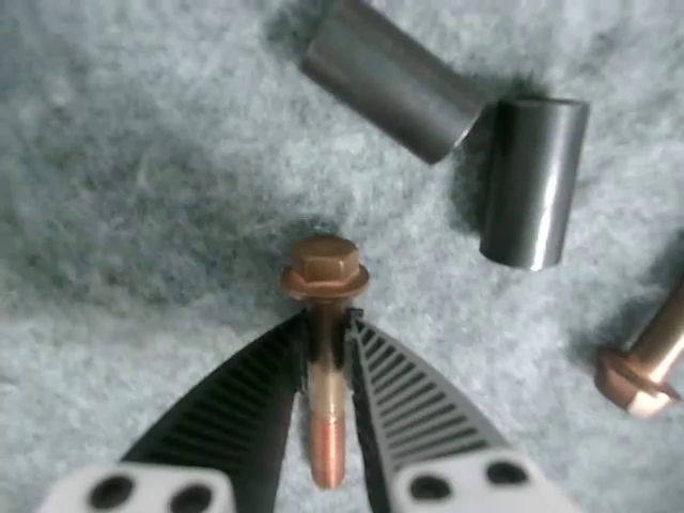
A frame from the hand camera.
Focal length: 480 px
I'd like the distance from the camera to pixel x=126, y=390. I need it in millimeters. 131
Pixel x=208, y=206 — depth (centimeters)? 11.2
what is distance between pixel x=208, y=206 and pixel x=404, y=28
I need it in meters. 0.057
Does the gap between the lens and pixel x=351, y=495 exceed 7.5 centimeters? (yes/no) Yes.
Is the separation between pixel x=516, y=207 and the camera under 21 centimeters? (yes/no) Yes.
